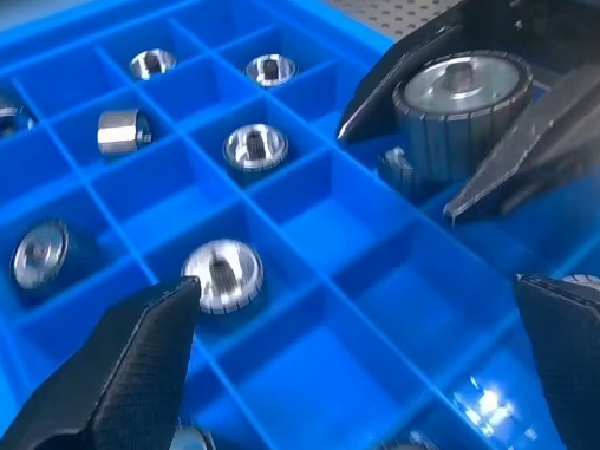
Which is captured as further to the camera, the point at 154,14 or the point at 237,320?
the point at 154,14

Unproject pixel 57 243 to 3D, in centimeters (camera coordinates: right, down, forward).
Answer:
(-10.7, 0.9, 20.4)

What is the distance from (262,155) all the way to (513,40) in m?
0.124

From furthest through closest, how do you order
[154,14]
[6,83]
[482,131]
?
[154,14]
[6,83]
[482,131]

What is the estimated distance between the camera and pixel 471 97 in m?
0.128

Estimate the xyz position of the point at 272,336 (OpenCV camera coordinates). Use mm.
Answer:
(-11, 43, 177)

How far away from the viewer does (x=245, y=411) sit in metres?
0.145

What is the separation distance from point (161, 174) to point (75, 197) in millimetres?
43

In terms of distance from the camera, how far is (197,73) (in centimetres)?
28.5

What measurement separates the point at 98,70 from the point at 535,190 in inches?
10.76

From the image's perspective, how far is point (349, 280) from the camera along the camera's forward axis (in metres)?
0.192

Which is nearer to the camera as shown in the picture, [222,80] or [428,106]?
[428,106]

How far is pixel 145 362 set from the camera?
0.073m

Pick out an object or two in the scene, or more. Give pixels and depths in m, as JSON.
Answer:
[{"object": "held roller", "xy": [460, 99], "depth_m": 0.129}]

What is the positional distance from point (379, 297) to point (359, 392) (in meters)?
0.044

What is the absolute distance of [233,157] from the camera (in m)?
0.238

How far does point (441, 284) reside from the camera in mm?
201

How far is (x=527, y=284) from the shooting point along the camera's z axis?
0.305 ft
